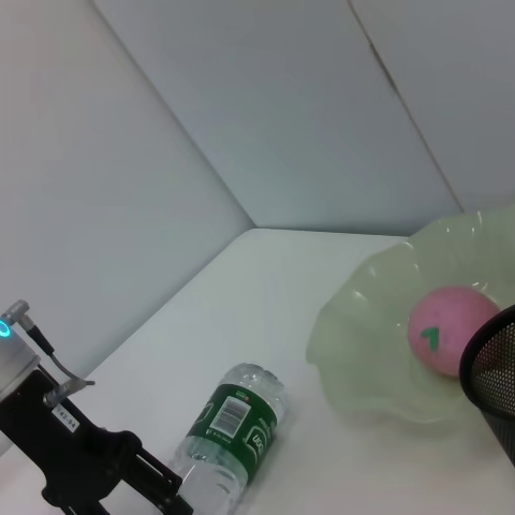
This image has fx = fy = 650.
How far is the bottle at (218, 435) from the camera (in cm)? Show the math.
Actual size ~ 5.9 cm
Edges: (195, 422), (261, 460)
Size in pixels = sqrt((261 - 195)**2 + (460 - 422)**2) = 76 px
Depth = focal length * actual size / size in pixels = 650 * 5.9 / 76 = 50.5 cm
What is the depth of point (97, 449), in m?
0.441
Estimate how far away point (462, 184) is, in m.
0.592
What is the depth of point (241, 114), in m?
0.784
